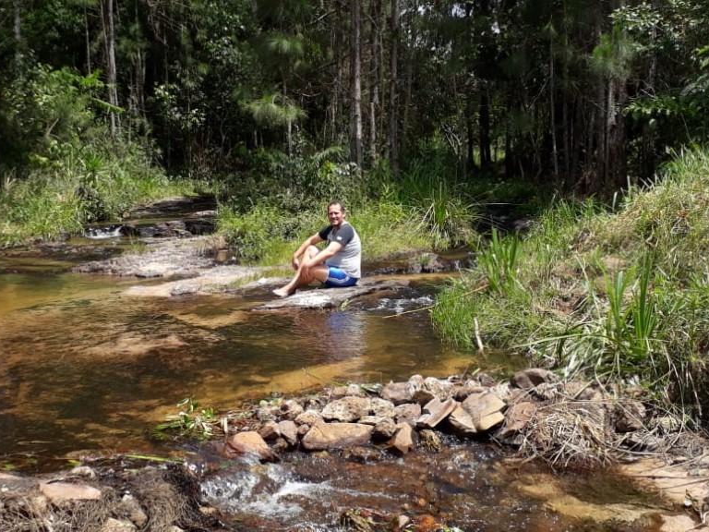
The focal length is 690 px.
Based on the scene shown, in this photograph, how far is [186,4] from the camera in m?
22.7

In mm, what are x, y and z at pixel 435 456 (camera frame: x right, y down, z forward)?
(418, 992, 3613)

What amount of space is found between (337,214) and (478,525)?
487cm

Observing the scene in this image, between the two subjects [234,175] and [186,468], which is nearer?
[186,468]

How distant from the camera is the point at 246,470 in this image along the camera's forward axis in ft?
11.1

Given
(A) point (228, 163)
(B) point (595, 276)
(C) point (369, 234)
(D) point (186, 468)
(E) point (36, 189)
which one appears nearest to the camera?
(D) point (186, 468)

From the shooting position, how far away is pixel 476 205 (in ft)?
42.2

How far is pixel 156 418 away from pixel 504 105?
55.9ft

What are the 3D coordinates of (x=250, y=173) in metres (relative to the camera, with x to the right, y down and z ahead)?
(-2.37, -2.12, 15.61)

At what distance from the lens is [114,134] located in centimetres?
1991

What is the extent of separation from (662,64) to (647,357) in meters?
10.0

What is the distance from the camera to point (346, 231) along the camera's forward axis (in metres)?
7.53

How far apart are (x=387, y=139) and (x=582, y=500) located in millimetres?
15214

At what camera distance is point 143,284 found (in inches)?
339

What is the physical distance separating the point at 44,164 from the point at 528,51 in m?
11.7

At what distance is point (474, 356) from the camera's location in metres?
5.25

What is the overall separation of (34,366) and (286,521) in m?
2.92

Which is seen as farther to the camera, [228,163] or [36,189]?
[228,163]

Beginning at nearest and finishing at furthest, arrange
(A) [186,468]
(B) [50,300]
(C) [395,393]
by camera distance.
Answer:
(A) [186,468] → (C) [395,393] → (B) [50,300]

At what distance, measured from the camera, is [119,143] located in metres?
19.8

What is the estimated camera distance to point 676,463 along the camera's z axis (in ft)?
11.5

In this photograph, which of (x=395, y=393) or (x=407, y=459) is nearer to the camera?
(x=407, y=459)

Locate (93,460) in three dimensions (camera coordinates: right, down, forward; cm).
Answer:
(-130, 97, 337)
